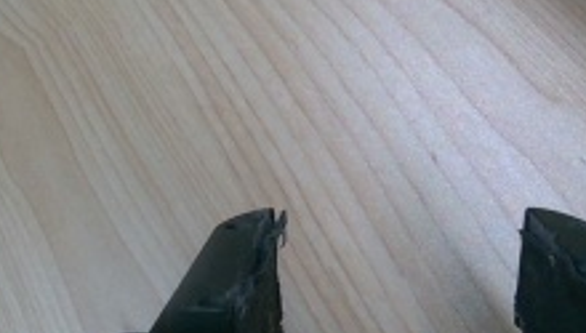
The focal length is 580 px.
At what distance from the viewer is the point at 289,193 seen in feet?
0.523

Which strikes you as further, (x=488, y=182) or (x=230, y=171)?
(x=230, y=171)

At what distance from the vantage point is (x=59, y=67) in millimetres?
202

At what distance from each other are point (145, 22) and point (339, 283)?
10.9 centimetres

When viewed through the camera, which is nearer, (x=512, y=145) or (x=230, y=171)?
(x=512, y=145)

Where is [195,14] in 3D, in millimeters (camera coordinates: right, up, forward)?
(-30, 47, 192)

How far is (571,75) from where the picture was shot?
0.146m

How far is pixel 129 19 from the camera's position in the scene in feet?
0.657

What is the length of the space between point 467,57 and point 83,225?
0.395 feet

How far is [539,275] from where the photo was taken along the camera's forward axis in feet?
0.288

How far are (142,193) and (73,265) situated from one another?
2.9 centimetres

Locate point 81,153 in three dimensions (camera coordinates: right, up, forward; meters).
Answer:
(-0.064, 0.004, 0.187)

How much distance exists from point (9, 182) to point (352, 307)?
0.119m

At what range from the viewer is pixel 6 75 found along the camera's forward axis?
0.685 feet

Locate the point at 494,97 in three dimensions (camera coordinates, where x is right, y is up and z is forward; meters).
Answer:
(0.053, 0.018, 0.151)

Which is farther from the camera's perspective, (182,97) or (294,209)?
(182,97)

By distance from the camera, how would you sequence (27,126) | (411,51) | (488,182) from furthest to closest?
1. (27,126)
2. (411,51)
3. (488,182)

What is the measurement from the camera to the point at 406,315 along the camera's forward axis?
0.137 metres

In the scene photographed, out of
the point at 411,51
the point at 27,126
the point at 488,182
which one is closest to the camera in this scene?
the point at 488,182

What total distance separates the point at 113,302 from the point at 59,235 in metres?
0.029

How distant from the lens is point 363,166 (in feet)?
0.509

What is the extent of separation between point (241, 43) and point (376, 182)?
0.208 feet

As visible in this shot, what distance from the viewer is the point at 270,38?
0.180 metres
